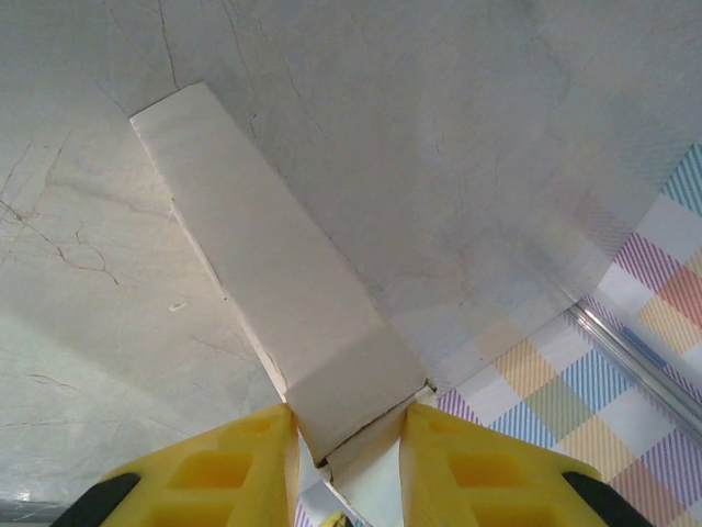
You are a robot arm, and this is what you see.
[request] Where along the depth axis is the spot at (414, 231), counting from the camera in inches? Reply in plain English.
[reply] The distance between the lens and the spot at (414, 231) is 11.7 in.
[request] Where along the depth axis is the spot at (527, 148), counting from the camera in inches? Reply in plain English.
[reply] The distance between the lens and the spot at (527, 148) is 11.8 in.
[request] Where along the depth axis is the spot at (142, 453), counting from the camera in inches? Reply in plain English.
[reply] The distance between the lens and the spot at (142, 453) is 12.5 in.
